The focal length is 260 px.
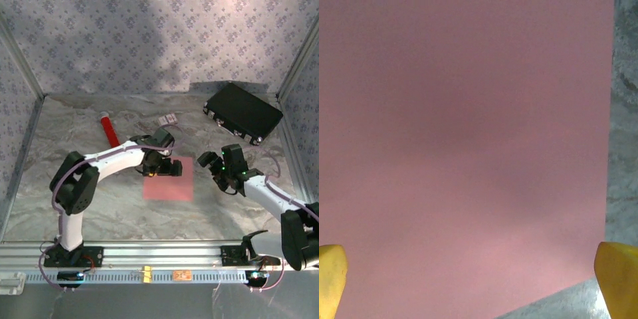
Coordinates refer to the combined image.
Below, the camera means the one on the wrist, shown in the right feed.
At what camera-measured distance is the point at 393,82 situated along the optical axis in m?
0.109

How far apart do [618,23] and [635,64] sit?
26mm

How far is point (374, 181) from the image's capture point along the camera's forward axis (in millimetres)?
117

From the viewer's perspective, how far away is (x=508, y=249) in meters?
0.156

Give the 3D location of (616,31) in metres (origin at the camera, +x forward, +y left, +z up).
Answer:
(0.143, -0.074, 0.069)

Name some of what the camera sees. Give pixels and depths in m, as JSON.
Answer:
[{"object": "sheet", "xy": [436, 147], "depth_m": 0.124}]

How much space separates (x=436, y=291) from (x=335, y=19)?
0.463 ft

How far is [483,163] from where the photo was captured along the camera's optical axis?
13.5 centimetres

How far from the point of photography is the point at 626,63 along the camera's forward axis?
15.2cm

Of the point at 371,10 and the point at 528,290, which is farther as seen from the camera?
the point at 528,290

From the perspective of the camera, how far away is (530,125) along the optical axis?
0.139 meters

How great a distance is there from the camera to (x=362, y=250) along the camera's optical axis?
0.124 metres

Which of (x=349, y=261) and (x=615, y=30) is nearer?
(x=349, y=261)

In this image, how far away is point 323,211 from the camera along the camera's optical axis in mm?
112

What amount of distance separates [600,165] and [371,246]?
5.50 inches

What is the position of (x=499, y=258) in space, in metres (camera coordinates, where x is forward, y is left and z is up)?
(0.156, -0.012, -0.059)

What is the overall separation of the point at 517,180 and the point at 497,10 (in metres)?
0.085

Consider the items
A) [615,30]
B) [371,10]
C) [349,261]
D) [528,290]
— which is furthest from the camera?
[528,290]
